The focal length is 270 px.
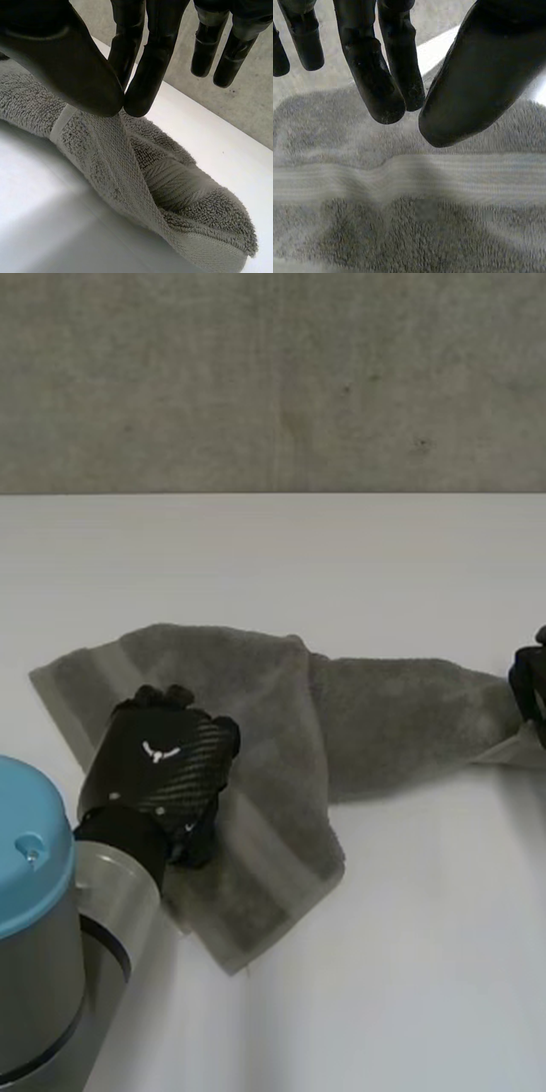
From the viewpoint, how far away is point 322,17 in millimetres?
683

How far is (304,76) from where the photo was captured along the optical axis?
2.269 feet

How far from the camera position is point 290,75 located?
0.671m

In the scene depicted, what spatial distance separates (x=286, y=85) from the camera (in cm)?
67.2

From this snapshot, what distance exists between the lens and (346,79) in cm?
75.3

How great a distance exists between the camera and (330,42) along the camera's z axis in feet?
2.324

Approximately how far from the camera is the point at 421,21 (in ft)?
2.755

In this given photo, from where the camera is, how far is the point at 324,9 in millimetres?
684

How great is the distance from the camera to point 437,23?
2.860ft
